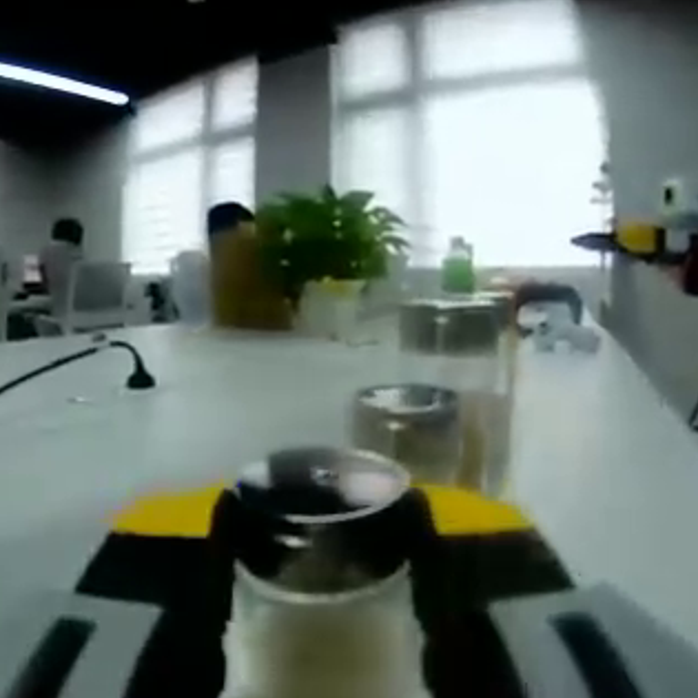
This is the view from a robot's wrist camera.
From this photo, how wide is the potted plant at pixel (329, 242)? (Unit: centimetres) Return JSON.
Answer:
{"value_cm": 31.8}
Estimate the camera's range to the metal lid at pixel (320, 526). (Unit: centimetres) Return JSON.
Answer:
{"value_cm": 8.6}
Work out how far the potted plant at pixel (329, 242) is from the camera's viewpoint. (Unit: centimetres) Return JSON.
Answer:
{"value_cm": 107.0}
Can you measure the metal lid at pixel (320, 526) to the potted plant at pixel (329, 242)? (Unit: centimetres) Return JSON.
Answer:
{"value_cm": 99.6}
